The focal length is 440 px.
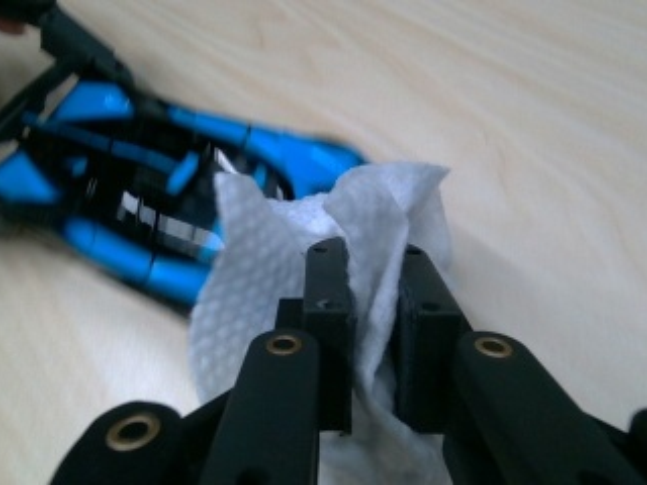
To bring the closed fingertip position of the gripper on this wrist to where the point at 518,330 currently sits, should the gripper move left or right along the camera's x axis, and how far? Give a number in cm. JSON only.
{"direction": "right", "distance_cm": 4.6}

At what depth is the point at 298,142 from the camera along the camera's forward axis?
0.138 m

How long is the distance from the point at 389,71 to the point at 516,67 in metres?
0.050

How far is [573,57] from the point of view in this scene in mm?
172

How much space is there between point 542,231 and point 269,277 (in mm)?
90

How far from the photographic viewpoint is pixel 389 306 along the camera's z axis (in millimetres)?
82

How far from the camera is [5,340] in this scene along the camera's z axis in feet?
0.471

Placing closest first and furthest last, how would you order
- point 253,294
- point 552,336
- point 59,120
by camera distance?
1. point 253,294
2. point 552,336
3. point 59,120

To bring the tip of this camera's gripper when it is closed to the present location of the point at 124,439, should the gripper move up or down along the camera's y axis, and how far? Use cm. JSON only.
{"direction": "down", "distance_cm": 1.8}

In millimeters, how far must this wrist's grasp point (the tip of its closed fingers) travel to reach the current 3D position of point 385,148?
66

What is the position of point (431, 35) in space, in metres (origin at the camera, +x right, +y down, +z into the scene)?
(0.047, -0.090, 0.192)

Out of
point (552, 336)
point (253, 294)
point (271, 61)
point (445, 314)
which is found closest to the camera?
point (445, 314)

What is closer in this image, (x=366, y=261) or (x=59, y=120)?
(x=366, y=261)

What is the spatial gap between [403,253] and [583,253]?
0.074 metres

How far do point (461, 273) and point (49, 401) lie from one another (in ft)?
0.425

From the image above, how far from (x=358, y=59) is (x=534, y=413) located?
0.170 metres

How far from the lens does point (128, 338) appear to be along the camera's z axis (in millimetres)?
138

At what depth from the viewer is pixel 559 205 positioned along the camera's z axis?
0.457 ft

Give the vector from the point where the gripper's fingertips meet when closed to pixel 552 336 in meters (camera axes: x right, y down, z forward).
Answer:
(0.054, 0.019, 0.007)

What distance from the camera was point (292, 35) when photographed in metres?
0.207

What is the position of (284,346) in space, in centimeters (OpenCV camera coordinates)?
(-0.6, 1.7, 7.0)

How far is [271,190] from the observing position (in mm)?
139

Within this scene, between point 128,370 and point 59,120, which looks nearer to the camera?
point 128,370

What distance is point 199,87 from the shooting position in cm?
19.7

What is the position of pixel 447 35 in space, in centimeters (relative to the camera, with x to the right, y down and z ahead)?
(5.4, -9.0, 19.0)

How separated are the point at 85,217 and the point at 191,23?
0.463ft

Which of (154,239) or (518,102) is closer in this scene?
(154,239)
